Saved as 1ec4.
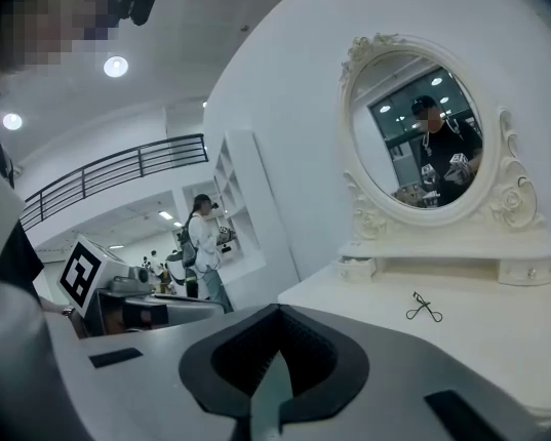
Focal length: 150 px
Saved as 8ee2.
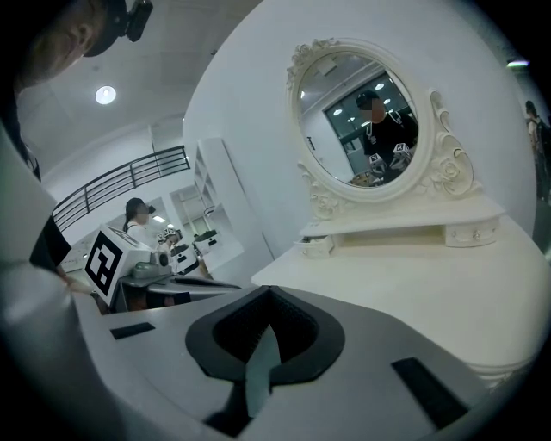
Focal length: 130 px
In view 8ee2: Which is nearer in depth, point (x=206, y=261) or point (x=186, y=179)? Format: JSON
{"estimate": "point (x=206, y=261)"}
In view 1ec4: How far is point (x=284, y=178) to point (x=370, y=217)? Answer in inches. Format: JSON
{"estimate_in": 26.8}
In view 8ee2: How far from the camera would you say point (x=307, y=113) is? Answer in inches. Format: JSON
{"estimate_in": 19.1}
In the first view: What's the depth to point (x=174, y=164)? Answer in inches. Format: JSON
{"estimate_in": 124.3}
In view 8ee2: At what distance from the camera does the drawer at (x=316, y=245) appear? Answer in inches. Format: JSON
{"estimate_in": 19.5}
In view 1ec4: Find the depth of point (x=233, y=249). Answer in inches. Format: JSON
{"estimate_in": 97.6}
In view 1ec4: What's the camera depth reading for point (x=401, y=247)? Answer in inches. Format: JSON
{"estimate_in": 17.0}
